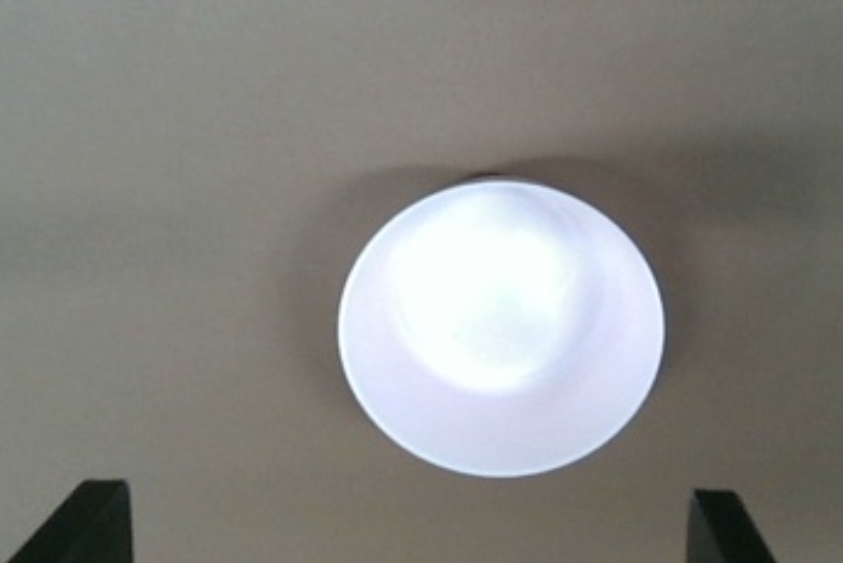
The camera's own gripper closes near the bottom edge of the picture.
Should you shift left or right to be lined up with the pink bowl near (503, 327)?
right
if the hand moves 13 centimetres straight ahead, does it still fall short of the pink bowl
yes
